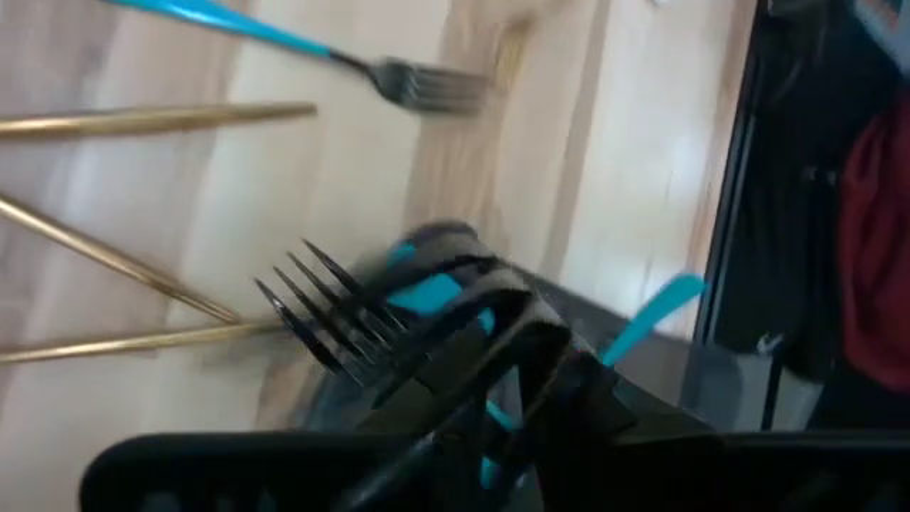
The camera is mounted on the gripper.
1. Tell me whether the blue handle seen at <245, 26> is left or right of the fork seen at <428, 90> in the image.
left
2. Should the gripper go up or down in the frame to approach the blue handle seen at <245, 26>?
up
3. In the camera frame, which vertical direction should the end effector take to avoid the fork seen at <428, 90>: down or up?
down
